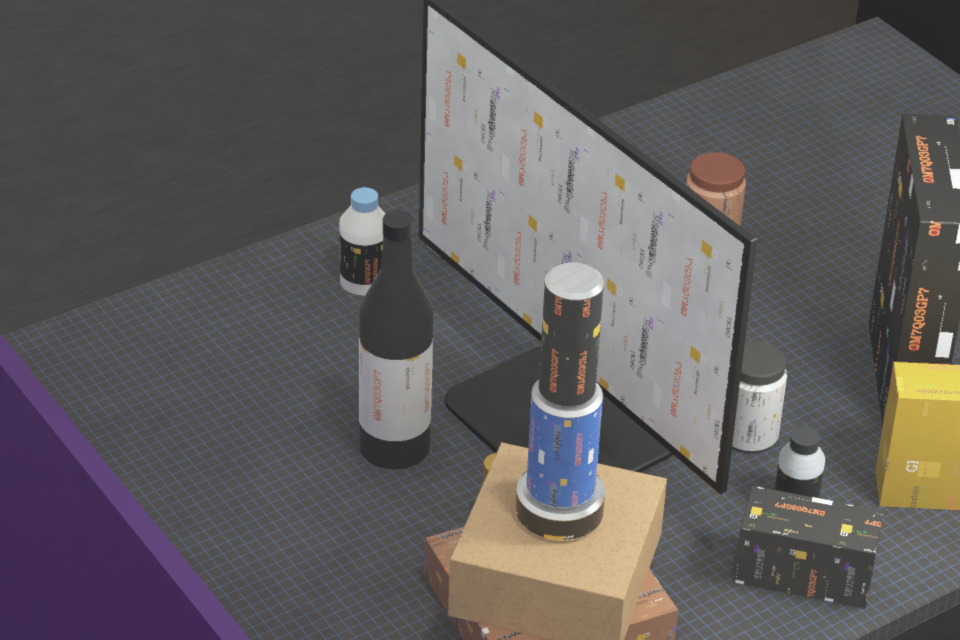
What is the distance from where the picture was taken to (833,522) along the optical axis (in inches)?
103.00

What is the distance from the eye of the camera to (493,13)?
4720 millimetres

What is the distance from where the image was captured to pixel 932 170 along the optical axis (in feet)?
8.937

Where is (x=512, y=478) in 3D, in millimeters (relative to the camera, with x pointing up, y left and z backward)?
(-155, -32, -2575)

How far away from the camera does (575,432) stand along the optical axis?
2.428m

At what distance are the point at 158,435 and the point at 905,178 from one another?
0.836 metres

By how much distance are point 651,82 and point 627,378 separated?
1948mm

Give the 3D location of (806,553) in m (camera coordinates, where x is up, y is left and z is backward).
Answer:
(-0.231, -0.324, -2.606)

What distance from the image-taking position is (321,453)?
9.144 feet

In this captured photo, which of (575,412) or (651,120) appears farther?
(651,120)

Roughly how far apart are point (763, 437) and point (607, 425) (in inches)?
6.58

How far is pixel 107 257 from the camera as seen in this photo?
4131 millimetres

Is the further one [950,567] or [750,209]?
[750,209]

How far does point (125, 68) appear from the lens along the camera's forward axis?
14.913ft

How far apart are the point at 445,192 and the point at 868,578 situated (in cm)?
62.4

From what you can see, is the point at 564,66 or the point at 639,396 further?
the point at 564,66

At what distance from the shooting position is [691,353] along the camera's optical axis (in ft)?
8.417
